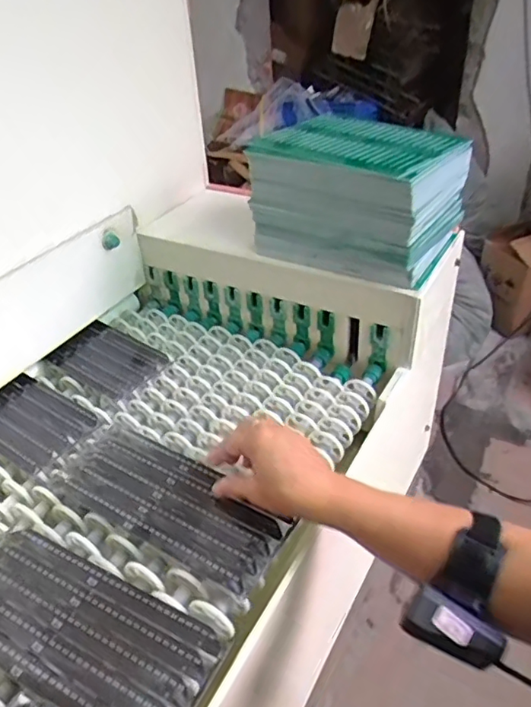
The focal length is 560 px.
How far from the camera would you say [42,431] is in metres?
0.621

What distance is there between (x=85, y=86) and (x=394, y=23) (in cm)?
157.4

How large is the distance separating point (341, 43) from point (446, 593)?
234.1 centimetres

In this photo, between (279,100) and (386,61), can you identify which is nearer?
(386,61)

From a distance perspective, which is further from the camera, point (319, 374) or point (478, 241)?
point (478, 241)

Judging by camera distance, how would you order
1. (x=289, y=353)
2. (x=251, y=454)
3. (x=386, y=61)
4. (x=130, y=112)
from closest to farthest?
(x=251, y=454), (x=289, y=353), (x=130, y=112), (x=386, y=61)

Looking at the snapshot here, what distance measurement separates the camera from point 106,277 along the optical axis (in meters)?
0.761

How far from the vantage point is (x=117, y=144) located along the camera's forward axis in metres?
0.817

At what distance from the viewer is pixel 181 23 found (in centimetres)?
77.5

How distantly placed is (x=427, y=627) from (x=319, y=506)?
11.5 cm

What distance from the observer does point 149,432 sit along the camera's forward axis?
2.058ft

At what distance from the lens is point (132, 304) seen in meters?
0.869

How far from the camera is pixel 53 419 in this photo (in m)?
0.636

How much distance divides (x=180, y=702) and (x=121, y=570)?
13.1 cm

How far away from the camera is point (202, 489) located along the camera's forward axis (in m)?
0.542

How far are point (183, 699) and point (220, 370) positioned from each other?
0.384 meters

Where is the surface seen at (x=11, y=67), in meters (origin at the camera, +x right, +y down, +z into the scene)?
(-0.338, -0.381, 0.751)

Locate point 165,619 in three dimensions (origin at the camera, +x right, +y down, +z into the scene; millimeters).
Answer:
(-78, 207, 439)

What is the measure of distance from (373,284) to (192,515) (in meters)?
0.328

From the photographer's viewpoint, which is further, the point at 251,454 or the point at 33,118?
the point at 33,118

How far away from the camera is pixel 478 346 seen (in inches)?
81.59

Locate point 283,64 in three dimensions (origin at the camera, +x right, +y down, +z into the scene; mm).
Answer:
(83, -1340, 2615)

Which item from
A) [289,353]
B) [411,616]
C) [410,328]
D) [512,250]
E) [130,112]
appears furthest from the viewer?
[512,250]
